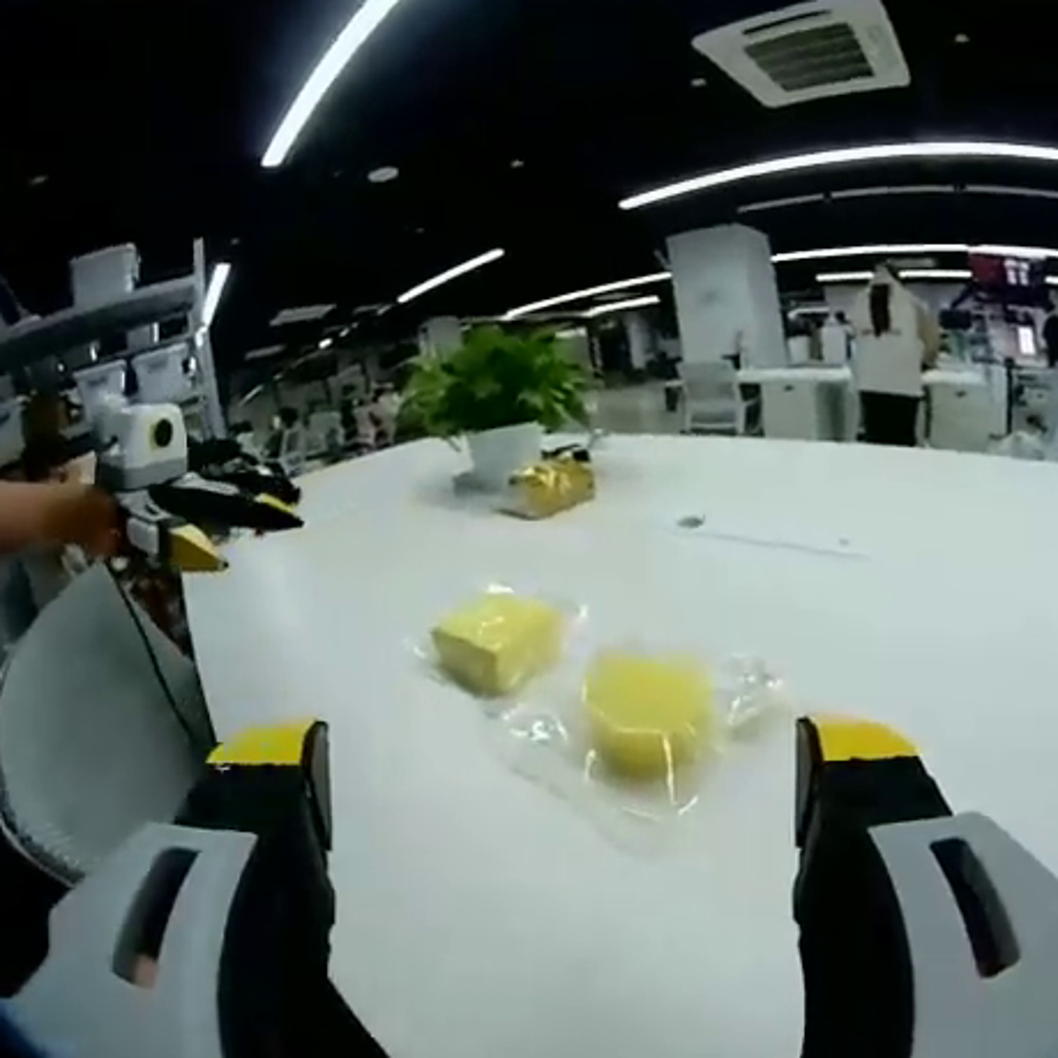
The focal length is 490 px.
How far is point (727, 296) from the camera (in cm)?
487.2
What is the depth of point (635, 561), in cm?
55.7
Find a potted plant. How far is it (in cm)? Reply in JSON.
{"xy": [505, 388], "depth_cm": 87.4}
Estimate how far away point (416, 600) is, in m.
0.538
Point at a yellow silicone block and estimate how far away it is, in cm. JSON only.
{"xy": [496, 641], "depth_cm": 35.2}
